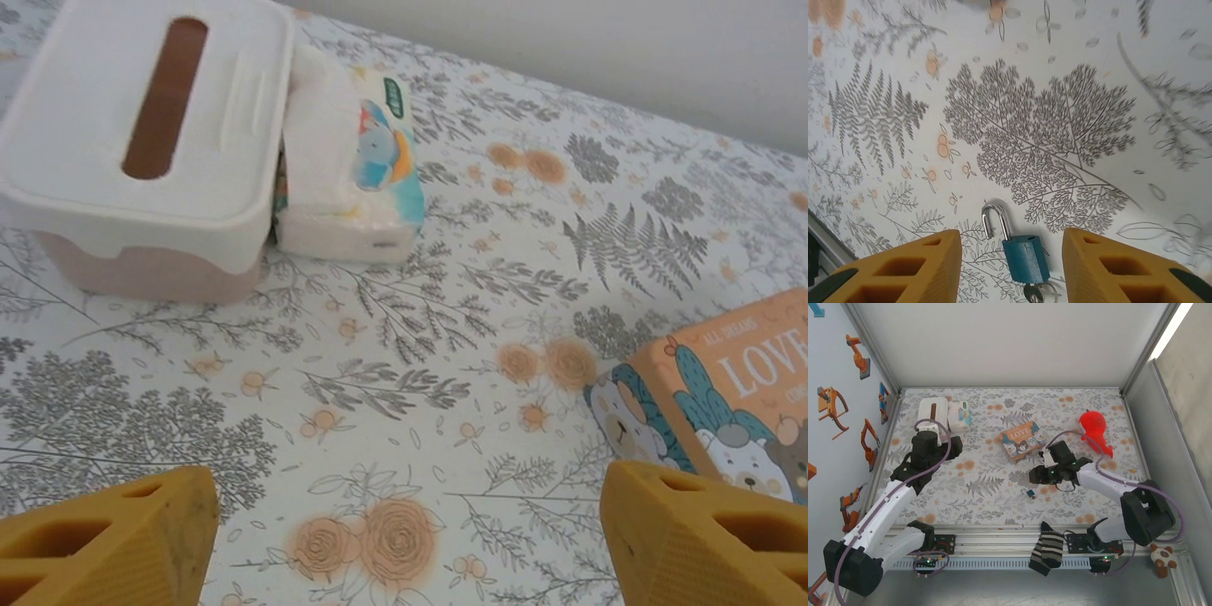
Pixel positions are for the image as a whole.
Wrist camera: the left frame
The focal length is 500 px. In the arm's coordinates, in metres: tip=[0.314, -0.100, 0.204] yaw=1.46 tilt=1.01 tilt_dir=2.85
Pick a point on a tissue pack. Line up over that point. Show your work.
Tissue pack: at (347, 165)
Going straight down, the gripper lands at: (309, 561)
Error right in the picture ≈ -0.001 m
Error up in the picture ≈ 0.212 m
Picture right, in the arm's axes = (cos(yaw), sin(yaw)) = (cos(1.46), sin(1.46)) = (0.111, 0.994)
Picture up, in the arm's axes = (-sin(yaw), cos(yaw)) = (-0.994, 0.111)
Move = error right · picture right + error up · picture up = -0.001 · (0.111, 0.994) + 0.212 · (-0.994, 0.111) = (-0.211, 0.023) m
Target = tip + move = (0.314, -0.100) + (-0.211, 0.023) = (0.103, -0.077) m
Distance to move = √((-0.211)² + 0.023²) = 0.212 m
Lined up already (within 0.02 m)? 0.212 ≥ 0.02, so no
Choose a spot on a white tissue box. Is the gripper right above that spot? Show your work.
White tissue box: at (140, 140)
Going straight down, the gripper lands at: (309, 561)
Error right in the picture ≈ -0.111 m
Error up in the picture ≈ 0.186 m
Picture right, in the arm's axes = (cos(yaw), sin(yaw)) = (cos(1.46), sin(1.46)) = (0.111, 0.994)
Picture up, in the arm's axes = (-sin(yaw), cos(yaw)) = (-0.994, 0.111)
Move = error right · picture right + error up · picture up = -0.111 · (0.111, 0.994) + 0.186 · (-0.994, 0.111) = (-0.197, -0.090) m
Target = tip + move = (0.314, -0.100) + (-0.197, -0.090) = (0.117, -0.190) m
Distance to move = √((-0.197)² + (-0.090)²) = 0.217 m
Lined up (within 0.02 m)? 0.217 ≥ 0.02, so no
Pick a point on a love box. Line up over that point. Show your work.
Love box: at (738, 385)
Going straight down, the gripper lands at: (309, 561)
Error right in the picture ≈ 0.239 m
Error up in the picture ≈ 0.089 m
Picture right, in the arm's axes = (cos(yaw), sin(yaw)) = (cos(1.46), sin(1.46)) = (0.111, 0.994)
Picture up, in the arm's axes = (-sin(yaw), cos(yaw)) = (-0.994, 0.111)
Move = error right · picture right + error up · picture up = 0.239 · (0.111, 0.994) + 0.089 · (-0.994, 0.111) = (-0.062, 0.247) m
Target = tip + move = (0.314, -0.100) + (-0.062, 0.247) = (0.252, 0.147) m
Distance to move = √((-0.062)² + 0.247²) = 0.255 m
Lined up already (within 0.02 m)? 0.255 ≥ 0.02, so no
